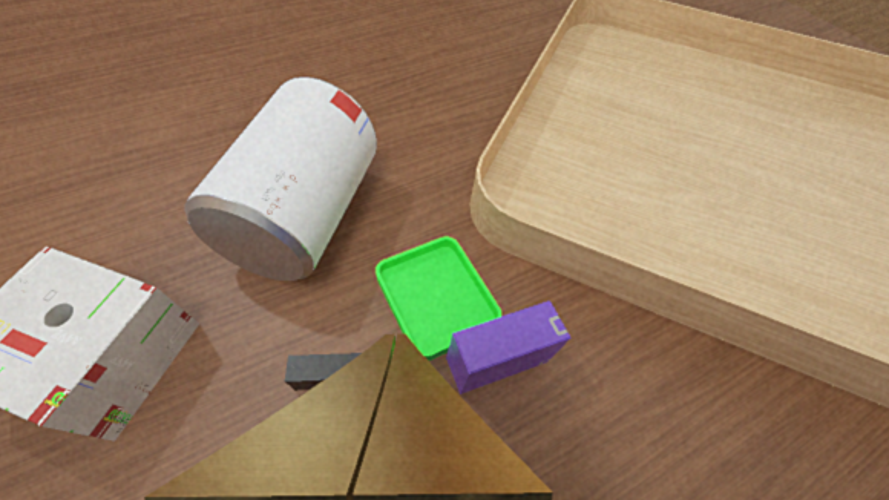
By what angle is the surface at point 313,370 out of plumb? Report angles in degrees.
90
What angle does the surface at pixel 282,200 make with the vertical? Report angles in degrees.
53
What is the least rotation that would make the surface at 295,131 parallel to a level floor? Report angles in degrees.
14
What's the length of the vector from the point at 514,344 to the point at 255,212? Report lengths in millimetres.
141
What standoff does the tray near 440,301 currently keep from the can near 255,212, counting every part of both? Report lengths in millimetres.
33
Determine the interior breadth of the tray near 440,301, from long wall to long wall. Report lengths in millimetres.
53
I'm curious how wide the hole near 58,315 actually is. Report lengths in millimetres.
13
